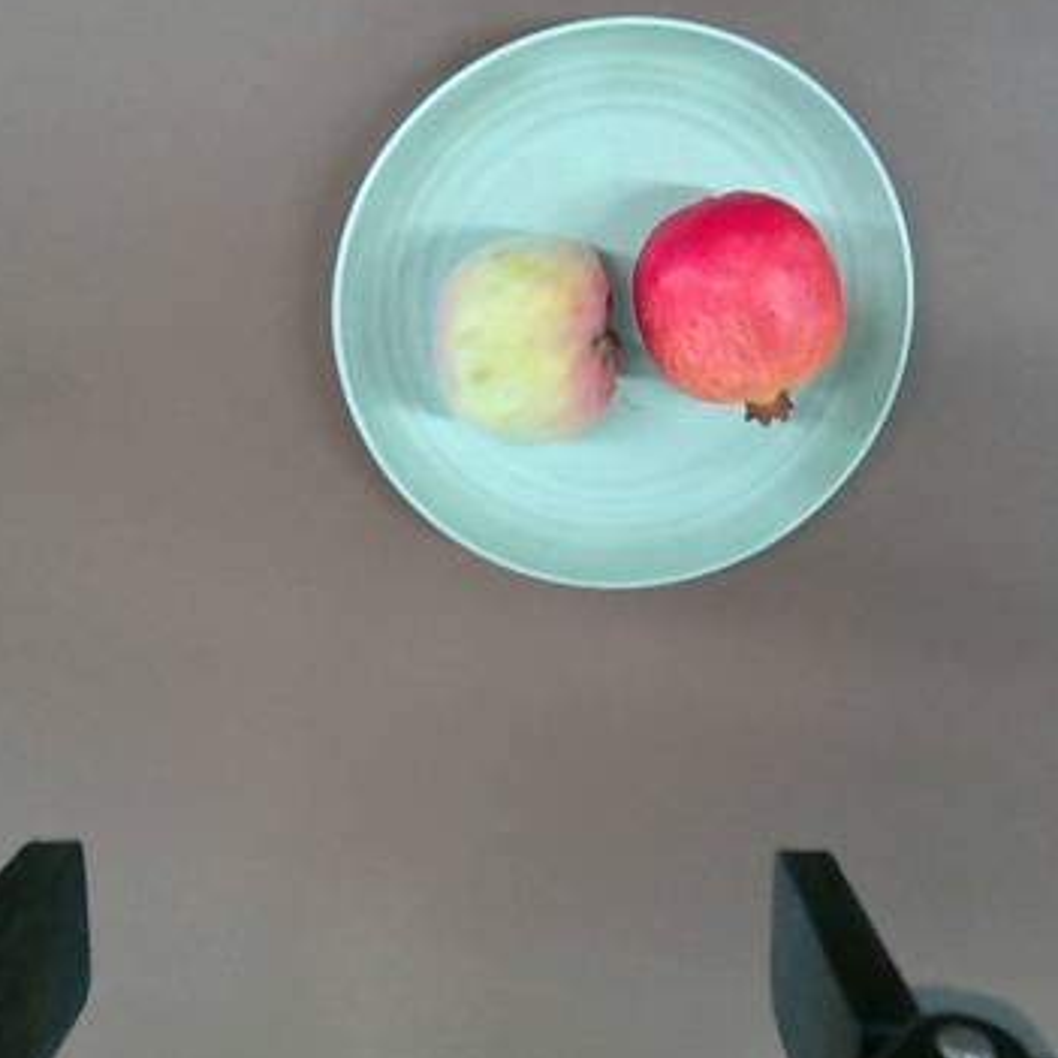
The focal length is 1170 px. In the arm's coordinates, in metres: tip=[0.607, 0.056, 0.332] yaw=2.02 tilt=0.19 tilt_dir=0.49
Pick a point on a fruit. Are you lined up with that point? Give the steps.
Fruit: at (739, 293)
Spot straight below the gripper: (471, 391)
Error right in the image ~ 0.093 m
Error up in the image ~ 0.036 m
Image right, in the arm's axes = (cos(yaw), sin(yaw)) = (cos(2.02), sin(2.02)) = (-0.434, 0.901)
Image up, in the arm's axes = (-sin(yaw), cos(yaw)) = (-0.901, -0.434)
Move = error right * image right + error up * image up = 0.093 * (-0.434, 0.901) + 0.036 * (-0.901, -0.434) = (-0.073, 0.068) m
Goal = tip + move = (0.607, 0.056) + (-0.073, 0.068) = (0.534, 0.124) m
Length of the move = sqrt((-0.073)**2 + 0.068**2) = 0.100 m
Lined up (within 0.02 m)? 0.100 >= 0.02, so no
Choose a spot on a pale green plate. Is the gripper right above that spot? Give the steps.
Pale green plate: at (592, 128)
Spot straight below the gripper: (471, 391)
Error right in the image ~ 0.047 m
Error up in the image ~ 0.089 m
Image right, in the arm's axes = (cos(yaw), sin(yaw)) = (cos(2.02), sin(2.02)) = (-0.434, 0.901)
Image up, in the arm's axes = (-sin(yaw), cos(yaw)) = (-0.901, -0.434)
Move = error right * image right + error up * image up = 0.047 * (-0.434, 0.901) + 0.089 * (-0.901, -0.434) = (-0.101, 0.004) m
Goal = tip + move = (0.607, 0.056) + (-0.101, 0.004) = (0.506, 0.060) m
Length of the move = sqrt((-0.101)**2 + 0.004**2) = 0.101 m
Lined up (within 0.02 m)? 0.101 >= 0.02, so no
